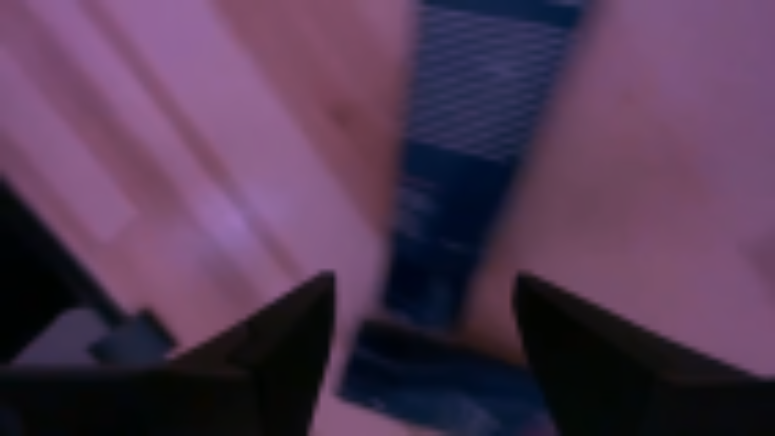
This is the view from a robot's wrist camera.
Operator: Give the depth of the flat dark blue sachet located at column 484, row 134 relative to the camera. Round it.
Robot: ~4 inches
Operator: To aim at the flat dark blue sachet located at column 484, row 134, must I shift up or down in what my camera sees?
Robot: up
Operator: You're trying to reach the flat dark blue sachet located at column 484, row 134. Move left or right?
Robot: right
